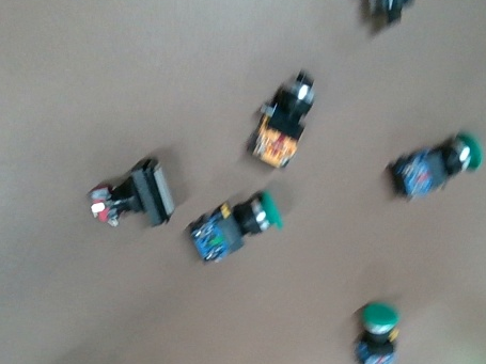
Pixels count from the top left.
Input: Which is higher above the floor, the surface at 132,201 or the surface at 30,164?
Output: surface at 132,201
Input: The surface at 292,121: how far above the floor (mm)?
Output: 26
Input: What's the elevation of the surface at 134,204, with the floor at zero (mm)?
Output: 26
